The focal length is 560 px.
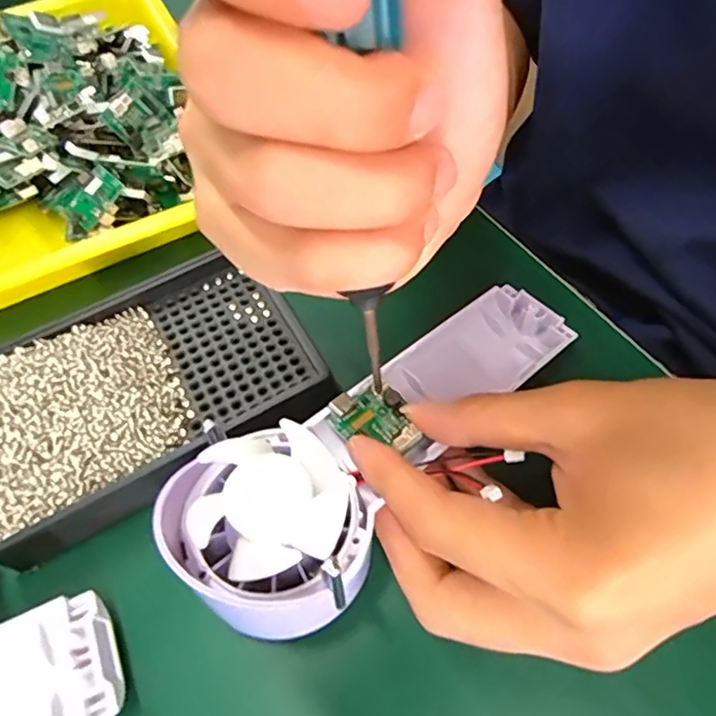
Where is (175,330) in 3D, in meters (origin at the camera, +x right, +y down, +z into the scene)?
(-0.081, -0.012, 0.257)

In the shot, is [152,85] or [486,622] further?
[152,85]

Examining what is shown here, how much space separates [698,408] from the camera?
0.495 feet

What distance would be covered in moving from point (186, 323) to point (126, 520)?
0.284 ft

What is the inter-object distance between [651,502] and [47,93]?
0.351m

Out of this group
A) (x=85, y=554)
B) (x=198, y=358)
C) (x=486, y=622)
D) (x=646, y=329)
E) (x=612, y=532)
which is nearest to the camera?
(x=612, y=532)

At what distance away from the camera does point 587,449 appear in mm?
151

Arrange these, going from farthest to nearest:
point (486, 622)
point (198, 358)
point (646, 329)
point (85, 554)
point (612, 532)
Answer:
point (646, 329) > point (198, 358) > point (85, 554) > point (486, 622) > point (612, 532)

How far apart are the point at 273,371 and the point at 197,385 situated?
3.2cm

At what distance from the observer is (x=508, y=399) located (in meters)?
0.179

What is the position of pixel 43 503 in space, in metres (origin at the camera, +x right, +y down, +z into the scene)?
(-0.114, 0.054, 0.212)

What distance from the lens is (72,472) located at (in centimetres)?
21.7

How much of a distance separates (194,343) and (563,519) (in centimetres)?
17.4

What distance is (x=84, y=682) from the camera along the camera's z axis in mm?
181

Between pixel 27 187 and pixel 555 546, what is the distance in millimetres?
310

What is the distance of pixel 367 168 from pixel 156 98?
0.243 metres

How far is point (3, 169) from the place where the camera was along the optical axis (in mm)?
310

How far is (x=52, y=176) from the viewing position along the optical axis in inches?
11.99

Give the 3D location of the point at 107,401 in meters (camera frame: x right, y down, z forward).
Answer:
(-0.100, 0.018, 0.233)

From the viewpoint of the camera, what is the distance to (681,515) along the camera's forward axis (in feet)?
0.436

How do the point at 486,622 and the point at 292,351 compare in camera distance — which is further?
the point at 292,351

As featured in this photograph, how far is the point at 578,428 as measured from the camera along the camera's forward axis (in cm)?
15.8

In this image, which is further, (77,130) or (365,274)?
(77,130)
